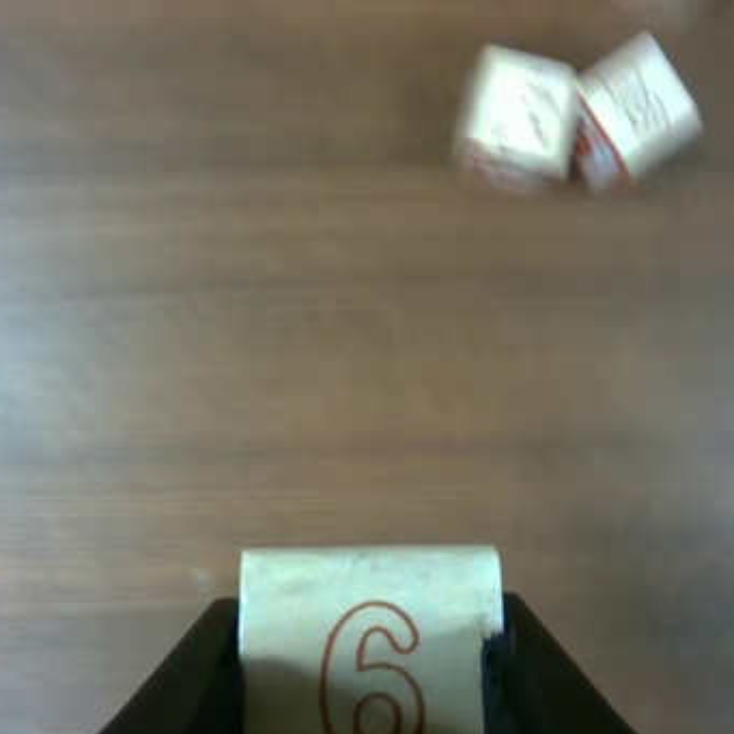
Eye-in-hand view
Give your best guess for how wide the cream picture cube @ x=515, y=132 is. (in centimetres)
Maybe 4 cm.
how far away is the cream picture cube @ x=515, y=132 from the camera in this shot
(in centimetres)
Close to 22 cm.
